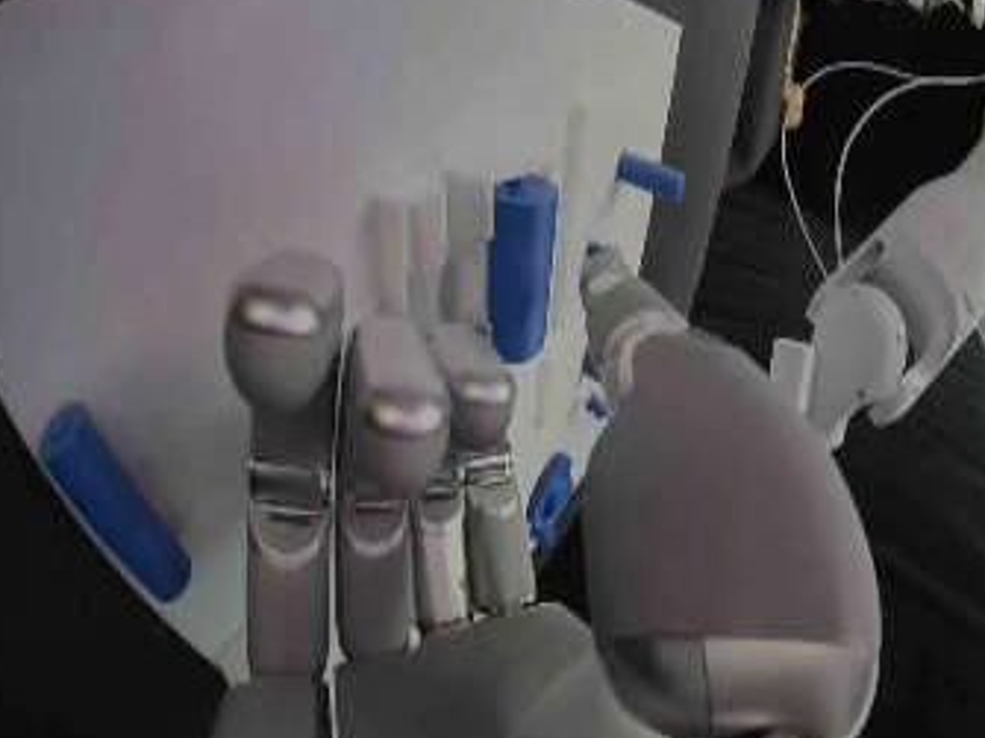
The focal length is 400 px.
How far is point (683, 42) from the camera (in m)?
0.276
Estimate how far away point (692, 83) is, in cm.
32.6
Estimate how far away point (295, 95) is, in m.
0.078
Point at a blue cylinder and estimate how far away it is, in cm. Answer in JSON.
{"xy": [527, 207], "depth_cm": 13.2}
